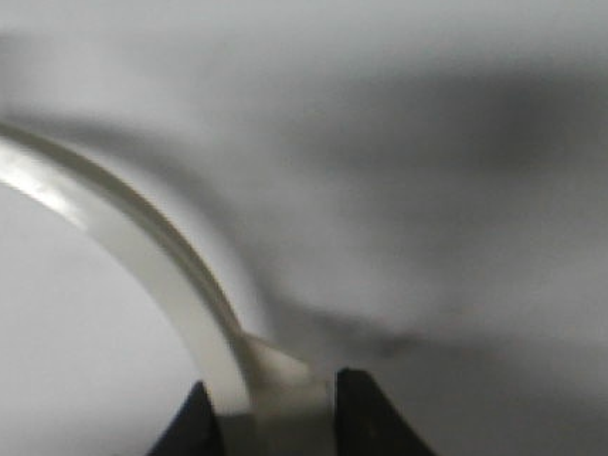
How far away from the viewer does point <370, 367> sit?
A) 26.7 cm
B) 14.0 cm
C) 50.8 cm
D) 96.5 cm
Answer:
B
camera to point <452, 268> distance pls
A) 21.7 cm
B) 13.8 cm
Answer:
B
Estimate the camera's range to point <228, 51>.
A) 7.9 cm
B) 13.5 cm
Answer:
B
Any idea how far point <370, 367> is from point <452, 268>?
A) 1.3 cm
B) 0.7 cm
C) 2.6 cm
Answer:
C
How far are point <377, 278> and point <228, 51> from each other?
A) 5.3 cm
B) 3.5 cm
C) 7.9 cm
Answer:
A
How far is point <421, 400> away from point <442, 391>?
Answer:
0.5 cm.
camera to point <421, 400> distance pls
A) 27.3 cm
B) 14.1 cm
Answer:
B
